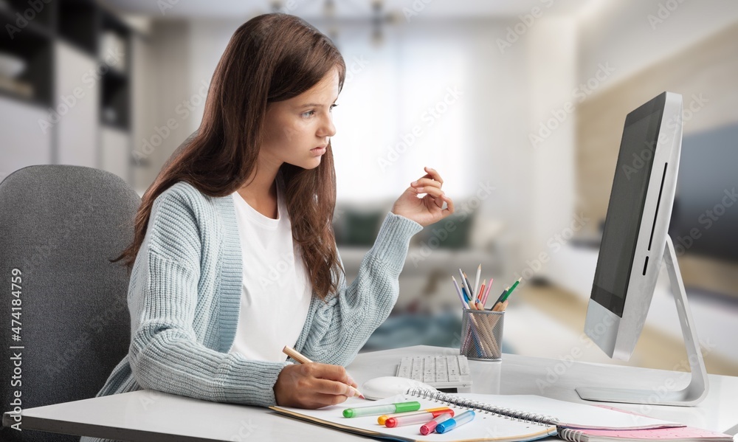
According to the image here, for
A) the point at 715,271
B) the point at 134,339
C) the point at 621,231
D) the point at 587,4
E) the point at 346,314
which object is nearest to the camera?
the point at 134,339

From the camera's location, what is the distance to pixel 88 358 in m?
1.09

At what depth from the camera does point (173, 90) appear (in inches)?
191

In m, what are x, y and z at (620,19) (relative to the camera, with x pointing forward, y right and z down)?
(4.68, 1.78, -1.43)

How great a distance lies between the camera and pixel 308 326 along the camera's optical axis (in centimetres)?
114

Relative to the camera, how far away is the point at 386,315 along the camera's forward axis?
1162 mm

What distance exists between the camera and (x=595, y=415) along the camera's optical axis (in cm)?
73

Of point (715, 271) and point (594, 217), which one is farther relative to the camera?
point (594, 217)

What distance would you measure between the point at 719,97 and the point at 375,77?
228cm

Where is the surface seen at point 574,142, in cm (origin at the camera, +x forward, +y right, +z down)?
(495, 154, -59)

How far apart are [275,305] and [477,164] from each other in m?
4.01

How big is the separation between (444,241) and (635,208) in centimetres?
402

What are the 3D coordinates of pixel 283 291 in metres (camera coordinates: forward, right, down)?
(1.11, -0.14, 0.12)

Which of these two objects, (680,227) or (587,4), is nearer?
(680,227)

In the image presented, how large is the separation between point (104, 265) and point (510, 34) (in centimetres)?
437

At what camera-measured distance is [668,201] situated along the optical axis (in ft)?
2.70

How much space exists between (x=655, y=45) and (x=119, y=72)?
3.47 meters

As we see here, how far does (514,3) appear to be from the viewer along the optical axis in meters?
4.83

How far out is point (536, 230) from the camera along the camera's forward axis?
505cm

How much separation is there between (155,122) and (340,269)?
405 centimetres

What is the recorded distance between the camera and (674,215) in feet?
11.7

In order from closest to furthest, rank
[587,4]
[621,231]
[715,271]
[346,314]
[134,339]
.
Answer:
[134,339]
[621,231]
[346,314]
[715,271]
[587,4]

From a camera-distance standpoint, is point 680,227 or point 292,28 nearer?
point 292,28
